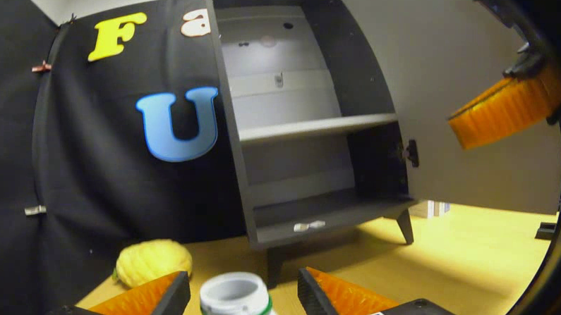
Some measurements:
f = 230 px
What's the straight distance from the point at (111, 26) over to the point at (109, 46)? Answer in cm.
16.5 cm
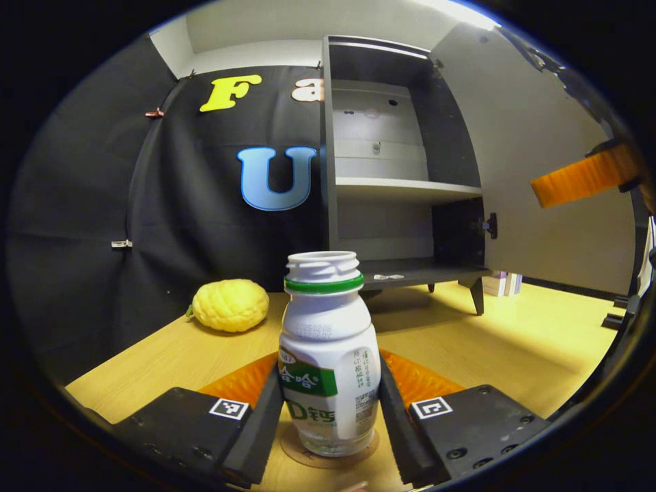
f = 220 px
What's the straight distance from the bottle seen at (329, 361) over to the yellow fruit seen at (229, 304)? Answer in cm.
37.9 cm
